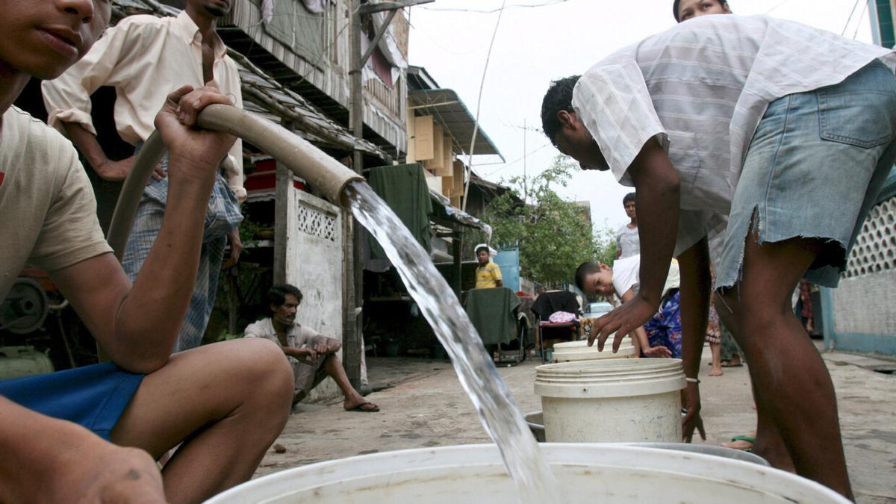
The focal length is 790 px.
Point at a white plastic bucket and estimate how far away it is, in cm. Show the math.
Position in the image: (499, 489)
Opposite edges: (212, 498), (835, 493)
Apparent size = sqrt((835 - 212)^2 + (498 - 493)^2) = 623 px
Real size: about 40.0 cm
Distance from the camera = focal length * real size / apparent size = 790 * 40.0 / 623 = 50.7 cm
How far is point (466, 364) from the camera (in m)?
0.52
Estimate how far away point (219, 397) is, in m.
0.58
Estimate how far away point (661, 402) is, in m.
0.80
